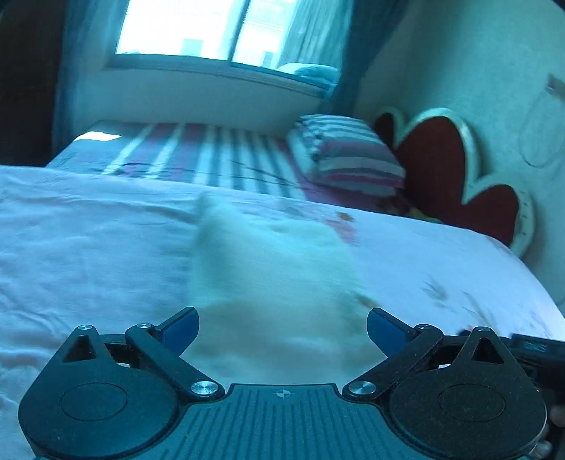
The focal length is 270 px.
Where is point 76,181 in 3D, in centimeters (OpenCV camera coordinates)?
(-33.6, -8.5, 34.0)

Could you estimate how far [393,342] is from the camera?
106 millimetres

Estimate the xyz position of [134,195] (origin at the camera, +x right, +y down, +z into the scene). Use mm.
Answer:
(-220, -55, 358)

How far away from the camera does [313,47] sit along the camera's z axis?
103.60 inches

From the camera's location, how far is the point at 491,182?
0.942 metres

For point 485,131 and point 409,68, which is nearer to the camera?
point 485,131

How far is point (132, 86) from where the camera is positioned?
139.9 centimetres

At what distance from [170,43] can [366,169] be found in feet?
5.053

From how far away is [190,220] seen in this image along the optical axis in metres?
0.346

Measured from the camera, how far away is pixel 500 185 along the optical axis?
895 millimetres

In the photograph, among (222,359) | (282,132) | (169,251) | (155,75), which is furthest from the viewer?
(282,132)

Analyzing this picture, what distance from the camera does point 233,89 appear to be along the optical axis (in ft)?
5.274

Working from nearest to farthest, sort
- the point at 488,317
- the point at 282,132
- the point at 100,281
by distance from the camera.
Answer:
1. the point at 100,281
2. the point at 488,317
3. the point at 282,132

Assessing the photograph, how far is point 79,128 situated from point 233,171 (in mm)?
1237

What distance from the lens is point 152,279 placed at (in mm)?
250

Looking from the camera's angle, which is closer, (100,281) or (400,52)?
(100,281)

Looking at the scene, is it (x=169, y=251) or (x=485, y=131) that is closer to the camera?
(x=169, y=251)

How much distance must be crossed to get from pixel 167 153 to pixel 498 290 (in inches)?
54.33

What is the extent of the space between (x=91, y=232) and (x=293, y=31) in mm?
3228

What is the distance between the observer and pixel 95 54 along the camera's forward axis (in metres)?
1.166

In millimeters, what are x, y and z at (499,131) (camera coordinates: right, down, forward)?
(1074, -514, 945)

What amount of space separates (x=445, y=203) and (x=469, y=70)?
2.774 feet

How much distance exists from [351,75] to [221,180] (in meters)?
1.243
